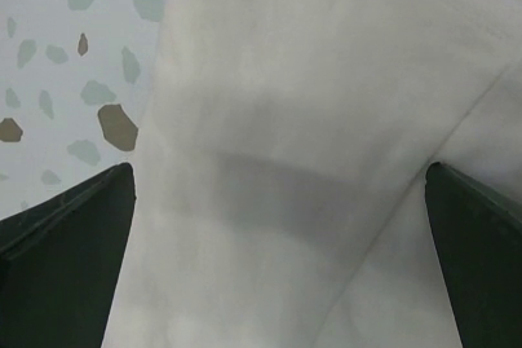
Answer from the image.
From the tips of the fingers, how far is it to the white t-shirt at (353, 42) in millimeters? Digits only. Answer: 46
